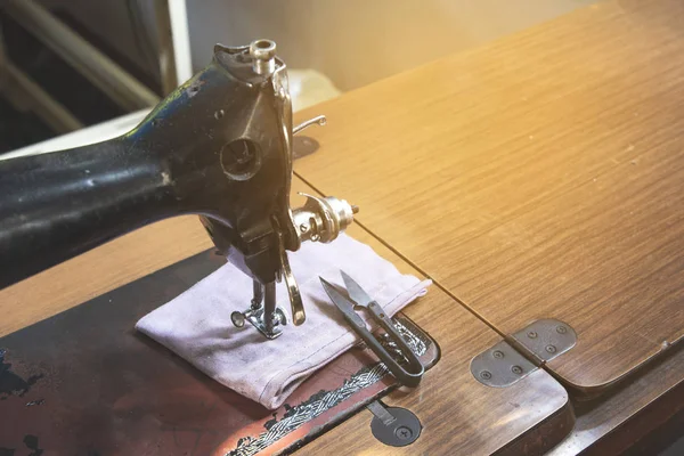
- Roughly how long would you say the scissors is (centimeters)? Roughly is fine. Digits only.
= 10
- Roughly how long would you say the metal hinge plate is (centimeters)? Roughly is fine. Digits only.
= 8
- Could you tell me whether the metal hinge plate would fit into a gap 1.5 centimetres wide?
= no
